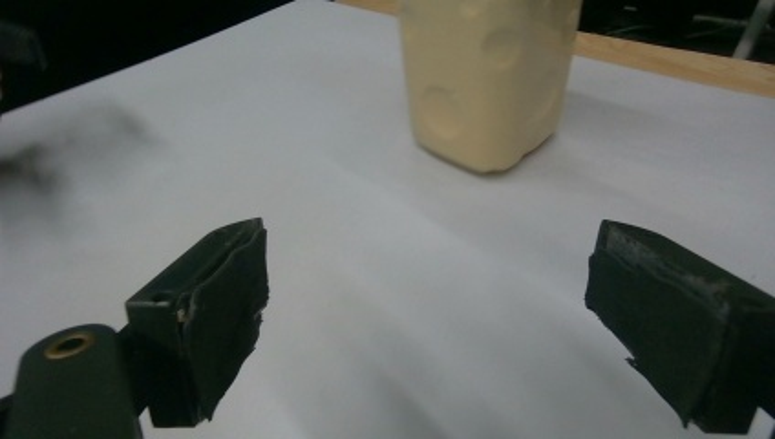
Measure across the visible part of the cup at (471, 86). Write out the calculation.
Actual size ≈ 9.6 cm
Edge pixels: (406, 86), (565, 86)
Apparent size = 565 − 406 = 159 px
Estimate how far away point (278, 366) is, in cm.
18.3
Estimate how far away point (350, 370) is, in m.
0.18
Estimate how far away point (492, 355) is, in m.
0.17
